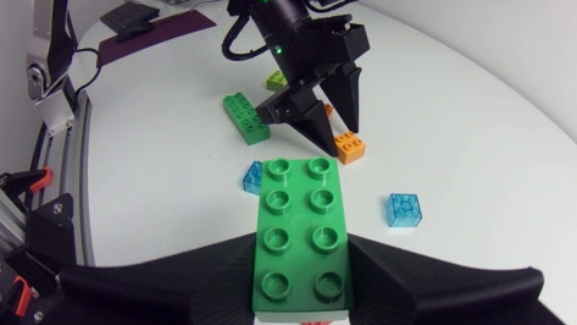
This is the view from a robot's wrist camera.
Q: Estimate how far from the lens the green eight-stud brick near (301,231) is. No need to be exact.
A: 10cm
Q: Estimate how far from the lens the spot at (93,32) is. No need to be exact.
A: 82cm
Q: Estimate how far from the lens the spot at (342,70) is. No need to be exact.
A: 30cm
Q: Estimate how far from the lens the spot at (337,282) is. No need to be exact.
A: 9cm
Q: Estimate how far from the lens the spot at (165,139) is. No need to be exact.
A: 36cm
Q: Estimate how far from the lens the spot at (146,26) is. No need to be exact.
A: 69cm
